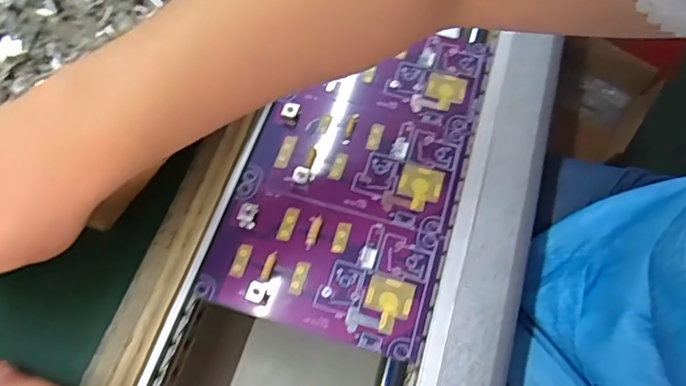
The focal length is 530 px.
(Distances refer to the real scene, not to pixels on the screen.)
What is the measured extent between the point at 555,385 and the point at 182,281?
31.8 cm

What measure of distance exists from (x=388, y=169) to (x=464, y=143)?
0.061 metres

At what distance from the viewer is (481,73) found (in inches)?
16.23

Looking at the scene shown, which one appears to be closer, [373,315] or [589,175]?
[373,315]

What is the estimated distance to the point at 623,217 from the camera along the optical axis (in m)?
0.481

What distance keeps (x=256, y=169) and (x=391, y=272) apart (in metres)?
0.118

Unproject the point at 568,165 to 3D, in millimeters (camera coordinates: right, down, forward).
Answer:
(252, -30, 595)

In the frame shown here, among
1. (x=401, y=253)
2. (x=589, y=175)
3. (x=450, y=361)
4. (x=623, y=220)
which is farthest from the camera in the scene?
(x=589, y=175)

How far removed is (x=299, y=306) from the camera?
1.088ft

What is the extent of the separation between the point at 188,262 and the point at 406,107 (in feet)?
0.626

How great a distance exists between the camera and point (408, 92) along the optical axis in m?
0.403

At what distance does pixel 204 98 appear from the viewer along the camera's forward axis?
0.804 ft

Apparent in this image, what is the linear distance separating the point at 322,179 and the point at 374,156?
0.134 ft

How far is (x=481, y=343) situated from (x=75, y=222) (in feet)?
0.746

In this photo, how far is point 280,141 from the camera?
38.0cm

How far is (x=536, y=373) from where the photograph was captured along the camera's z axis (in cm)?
45.5

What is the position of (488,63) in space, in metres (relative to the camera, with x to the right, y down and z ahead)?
(0.114, -0.101, 0.415)

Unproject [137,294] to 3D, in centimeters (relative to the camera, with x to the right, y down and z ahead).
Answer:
(-12.4, 6.1, 32.1)

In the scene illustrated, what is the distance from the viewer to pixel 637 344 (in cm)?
40.3

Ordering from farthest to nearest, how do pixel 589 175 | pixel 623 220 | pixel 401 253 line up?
pixel 589 175 > pixel 623 220 > pixel 401 253

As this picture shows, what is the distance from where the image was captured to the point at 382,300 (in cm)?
33.3

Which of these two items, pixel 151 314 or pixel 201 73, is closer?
pixel 201 73

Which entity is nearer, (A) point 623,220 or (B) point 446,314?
(B) point 446,314
